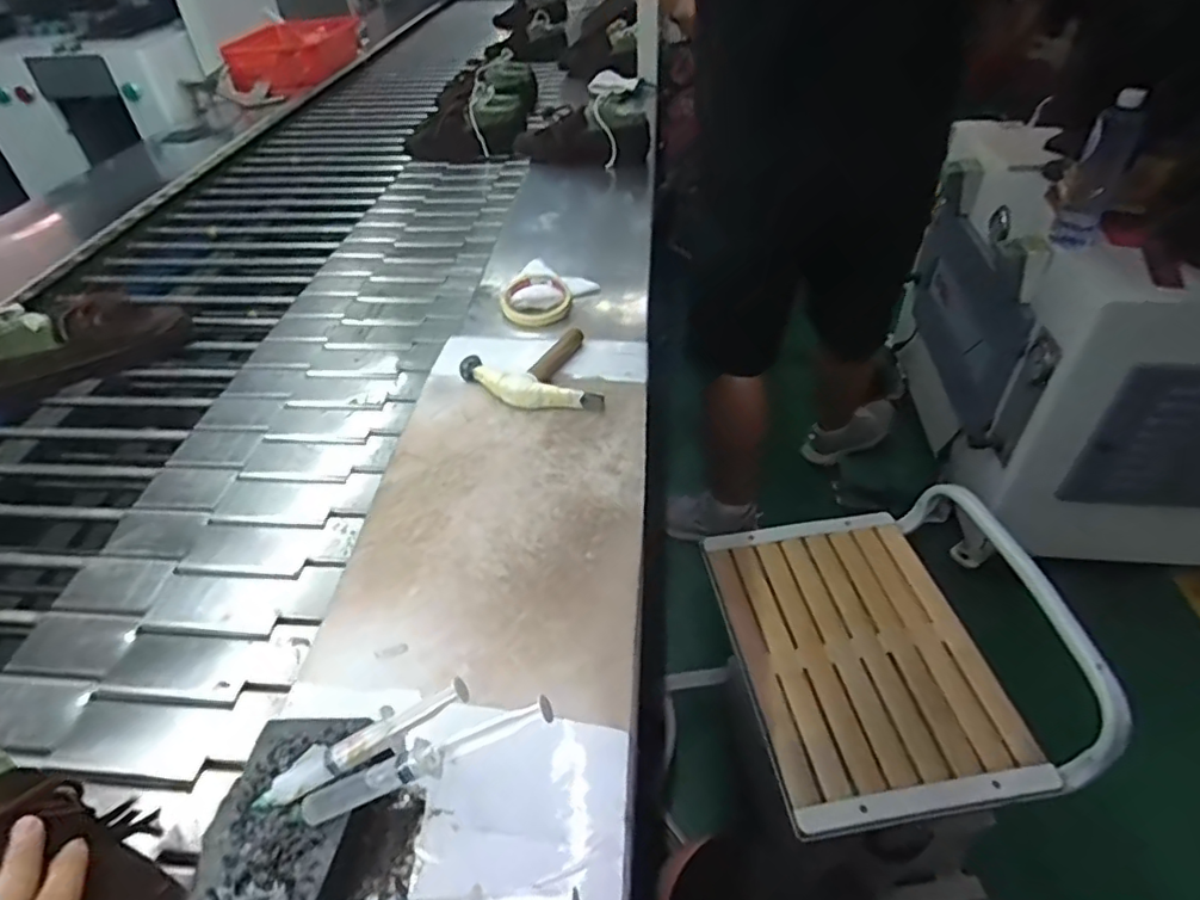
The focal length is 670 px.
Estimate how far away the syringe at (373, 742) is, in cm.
39.9
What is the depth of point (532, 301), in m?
0.886
